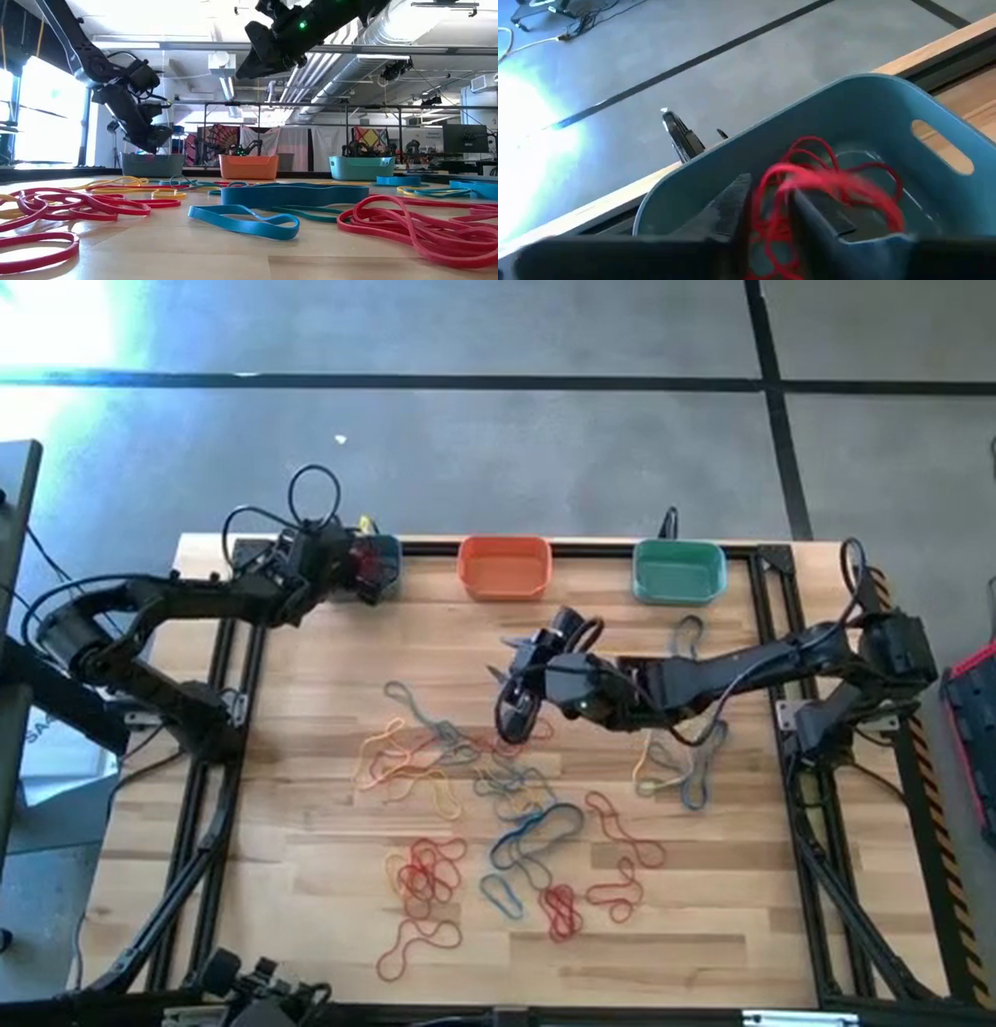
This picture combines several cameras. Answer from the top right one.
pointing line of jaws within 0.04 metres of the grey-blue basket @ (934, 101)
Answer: no
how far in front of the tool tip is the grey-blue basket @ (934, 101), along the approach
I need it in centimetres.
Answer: approx. 1.9 centimetres
